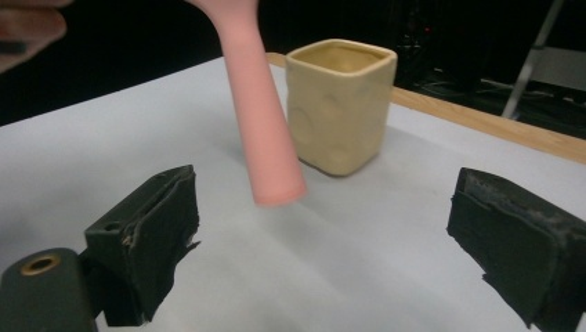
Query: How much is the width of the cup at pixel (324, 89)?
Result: ~0.097 m
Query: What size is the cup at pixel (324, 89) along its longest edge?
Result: ~0.140 m
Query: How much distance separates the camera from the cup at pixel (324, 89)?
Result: ~0.252 m
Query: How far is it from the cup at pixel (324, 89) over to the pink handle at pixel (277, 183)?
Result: ~0.130 m
